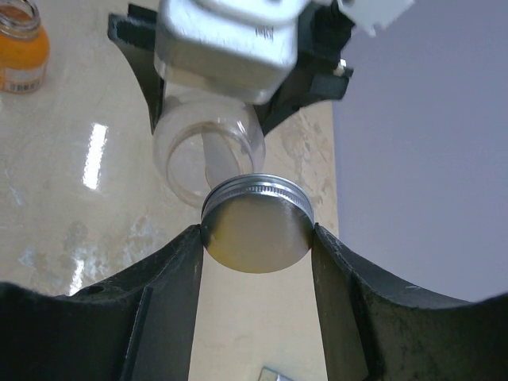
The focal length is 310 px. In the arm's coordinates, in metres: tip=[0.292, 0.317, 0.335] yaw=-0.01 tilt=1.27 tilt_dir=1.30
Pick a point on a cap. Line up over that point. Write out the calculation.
Cap: at (256, 230)
Where the gripper would land: (257, 232)
Gap right in the image ≈ -0.005 m
Gap up in the image ≈ -0.001 m
Image right, in the arm's axes = (cos(yaw), sin(yaw)) = (cos(-0.01), sin(-0.01)) = (1.000, -0.010)
Image up, in the arm's axes = (-sin(yaw), cos(yaw)) = (0.010, 1.000)
Move = gap right · image right + gap up · image up = -0.005 · (1.000, -0.010) + (-0.001) · (0.010, 1.000) = (-0.005, -0.001) m
Target = tip + move = (0.292, 0.317) + (-0.005, -0.001) = (0.287, 0.316) m
Distance to move = √((-0.005)² + (-0.001)²) = 0.005 m
Lined up before moving (within 0.02 m)? 0.005 < 0.02, so yes
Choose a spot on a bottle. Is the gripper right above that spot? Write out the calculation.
Bottle: at (198, 159)
Where the gripper would land: (257, 232)
Gap right in the image ≈ -0.017 m
Gap up in the image ≈ 0.042 m
Image right, in the arm's axes = (cos(yaw), sin(yaw)) = (cos(-0.01), sin(-0.01)) = (1.000, -0.010)
Image up, in the arm's axes = (-sin(yaw), cos(yaw)) = (0.010, 1.000)
Move = gap right · image right + gap up · image up = -0.017 · (1.000, -0.010) + 0.042 · (0.010, 1.000) = (-0.017, 0.042) m
Target = tip + move = (0.292, 0.317) + (-0.017, 0.042) = (0.275, 0.359) m
Distance to move = √((-0.017)² + 0.042²) = 0.045 m
Lined up (within 0.02 m)? 0.045 ≥ 0.02, so no
